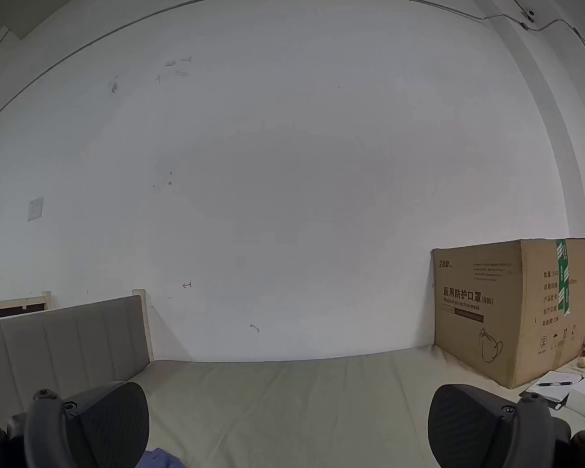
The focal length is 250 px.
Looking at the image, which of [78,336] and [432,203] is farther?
[432,203]

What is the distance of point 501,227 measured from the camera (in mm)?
1189

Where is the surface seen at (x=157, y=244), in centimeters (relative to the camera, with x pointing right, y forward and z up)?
(-70.8, 119.9, -4.2)

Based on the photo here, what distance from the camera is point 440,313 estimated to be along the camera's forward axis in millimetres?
1078

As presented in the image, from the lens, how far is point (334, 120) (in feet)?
4.181

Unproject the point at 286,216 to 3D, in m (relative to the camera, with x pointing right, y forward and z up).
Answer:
(-0.028, 1.211, 0.086)

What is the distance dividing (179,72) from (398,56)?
141.9 cm

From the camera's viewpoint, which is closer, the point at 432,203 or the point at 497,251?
the point at 497,251

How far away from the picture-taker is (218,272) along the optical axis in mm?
1180

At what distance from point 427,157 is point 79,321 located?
1.779 metres

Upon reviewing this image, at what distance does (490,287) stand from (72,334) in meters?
1.500

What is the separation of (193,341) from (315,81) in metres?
1.575

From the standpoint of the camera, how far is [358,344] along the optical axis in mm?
1125

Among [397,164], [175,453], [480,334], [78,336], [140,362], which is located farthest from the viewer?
[397,164]

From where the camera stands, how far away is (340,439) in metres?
0.475

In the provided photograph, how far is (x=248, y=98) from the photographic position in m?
1.301

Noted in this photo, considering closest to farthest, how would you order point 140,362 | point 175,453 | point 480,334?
point 175,453 → point 480,334 → point 140,362

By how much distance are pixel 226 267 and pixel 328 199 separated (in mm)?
594

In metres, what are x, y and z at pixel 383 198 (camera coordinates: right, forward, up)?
(0.456, 1.217, 0.183)

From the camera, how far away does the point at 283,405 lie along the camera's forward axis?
67.5 cm

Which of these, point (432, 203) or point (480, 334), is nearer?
point (480, 334)

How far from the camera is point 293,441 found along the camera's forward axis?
484 millimetres

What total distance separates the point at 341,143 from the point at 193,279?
1023mm
